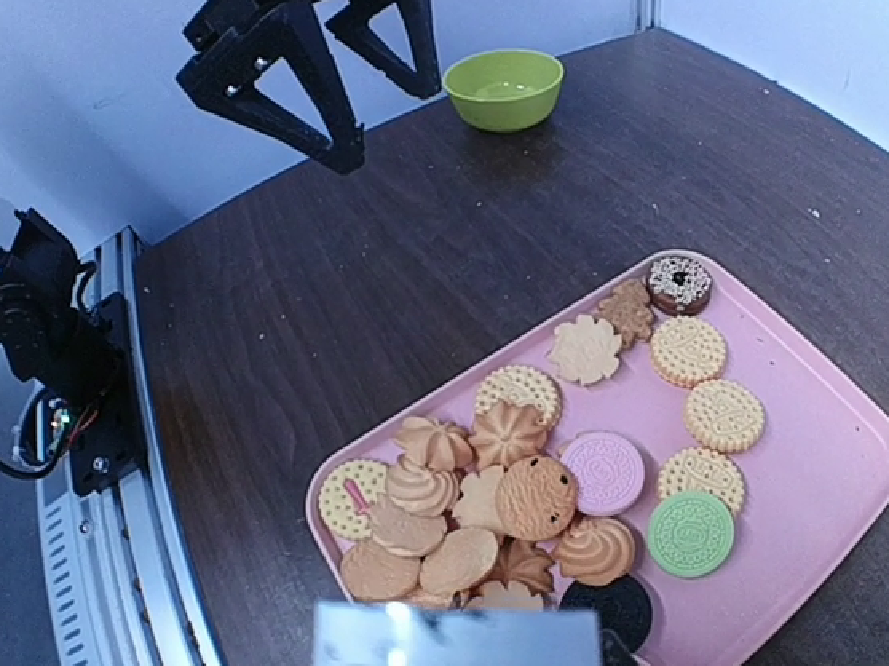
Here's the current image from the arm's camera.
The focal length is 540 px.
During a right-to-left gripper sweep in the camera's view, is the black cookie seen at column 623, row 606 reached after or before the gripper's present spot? before
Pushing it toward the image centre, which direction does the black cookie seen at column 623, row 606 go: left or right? left
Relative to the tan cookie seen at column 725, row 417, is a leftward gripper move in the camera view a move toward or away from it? away from
